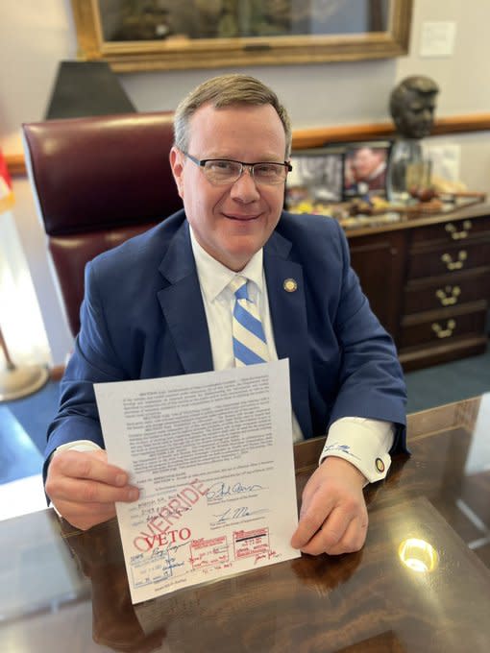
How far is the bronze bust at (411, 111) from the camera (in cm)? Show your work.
Endpoints: (413, 75), (413, 140)
Real span ≈ 31.0 cm
Span in the image = 140 − 75 = 65 px
Focal length ≈ 470 px
Distance from the camera = focal length × real span / span in the image = 470 × 31.0 / 65 = 224.2 cm
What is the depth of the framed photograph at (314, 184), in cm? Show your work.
Endpoints: (311, 151), (311, 209)
Real span ≈ 27.8 cm
Span in the image = 209 − 151 = 58 px
Distance from the camera = focal length × real span / span in the image = 470 × 27.8 / 58 = 225.3 cm
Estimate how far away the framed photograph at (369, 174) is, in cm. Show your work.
Endpoints: (366, 144), (366, 198)
Real span ≈ 26.6 cm
Span in the image = 198 − 144 = 54 px
Distance from the camera = focal length × real span / span in the image = 470 × 26.6 / 54 = 231.5 cm
